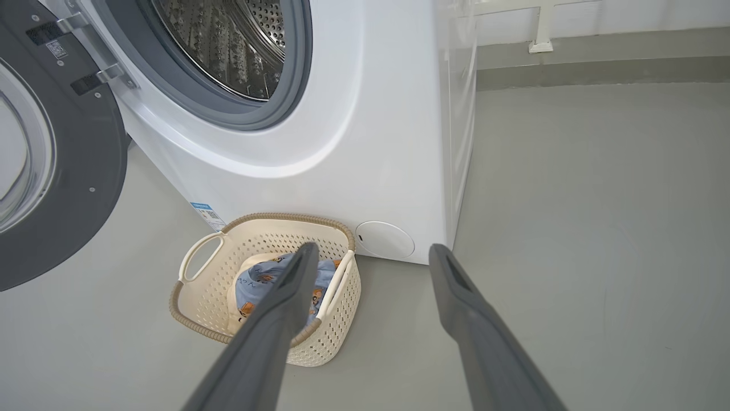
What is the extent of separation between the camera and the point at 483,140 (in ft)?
2.481

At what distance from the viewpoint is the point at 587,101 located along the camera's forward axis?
2.566 feet

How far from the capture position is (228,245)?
53.3cm

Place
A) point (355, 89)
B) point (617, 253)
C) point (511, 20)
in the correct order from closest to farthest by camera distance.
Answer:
1. point (355, 89)
2. point (617, 253)
3. point (511, 20)

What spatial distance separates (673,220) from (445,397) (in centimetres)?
48.8

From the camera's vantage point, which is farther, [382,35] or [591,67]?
[591,67]

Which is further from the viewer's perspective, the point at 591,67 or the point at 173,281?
the point at 591,67

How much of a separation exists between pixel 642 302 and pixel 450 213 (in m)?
0.296

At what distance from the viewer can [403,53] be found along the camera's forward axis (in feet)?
0.855

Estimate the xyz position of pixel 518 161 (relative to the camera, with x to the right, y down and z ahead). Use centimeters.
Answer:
(36.5, -10.5, 66.6)

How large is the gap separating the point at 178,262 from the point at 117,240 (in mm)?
322

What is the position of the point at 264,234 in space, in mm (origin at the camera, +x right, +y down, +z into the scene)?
(-198, 57, 559)

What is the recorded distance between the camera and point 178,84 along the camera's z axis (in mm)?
423

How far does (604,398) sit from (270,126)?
1.814ft

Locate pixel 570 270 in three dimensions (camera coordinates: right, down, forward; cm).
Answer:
(32.8, 10.4, 44.6)

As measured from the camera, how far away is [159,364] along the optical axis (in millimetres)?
503

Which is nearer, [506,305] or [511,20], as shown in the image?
[506,305]

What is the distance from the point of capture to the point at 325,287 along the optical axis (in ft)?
1.359

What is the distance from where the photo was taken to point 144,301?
0.626 meters

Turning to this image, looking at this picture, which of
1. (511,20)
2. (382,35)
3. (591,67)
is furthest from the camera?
(511,20)

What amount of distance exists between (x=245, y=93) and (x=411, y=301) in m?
0.445

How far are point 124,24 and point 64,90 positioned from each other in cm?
12.3

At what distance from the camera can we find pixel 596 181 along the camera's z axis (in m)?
0.564
